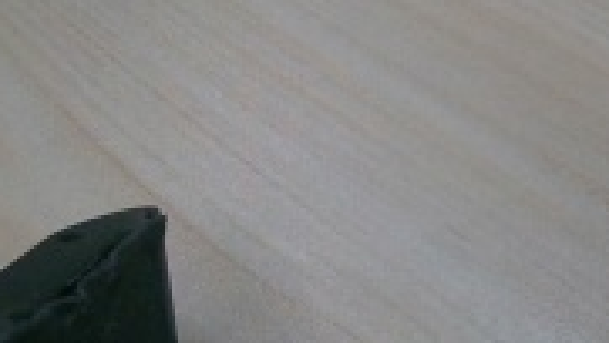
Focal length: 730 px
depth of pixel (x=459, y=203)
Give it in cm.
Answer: 10.8 centimeters
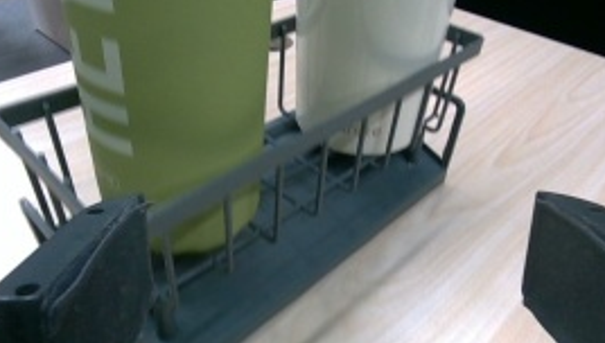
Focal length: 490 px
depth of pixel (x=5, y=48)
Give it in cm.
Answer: 191.4 centimeters
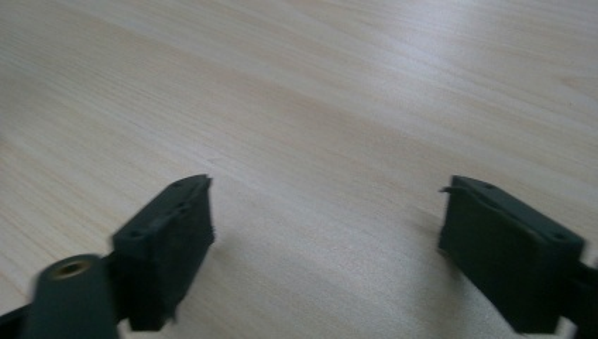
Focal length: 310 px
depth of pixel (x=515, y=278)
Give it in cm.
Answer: 6.3 centimeters
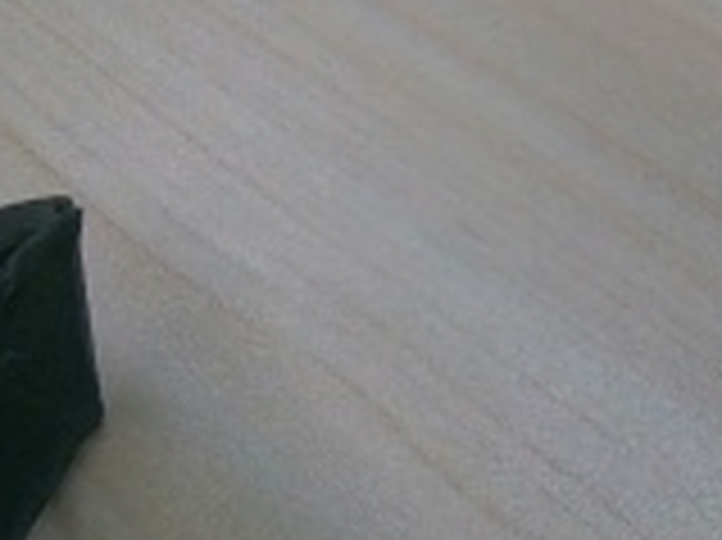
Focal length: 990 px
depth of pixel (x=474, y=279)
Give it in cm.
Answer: 10.5 centimeters
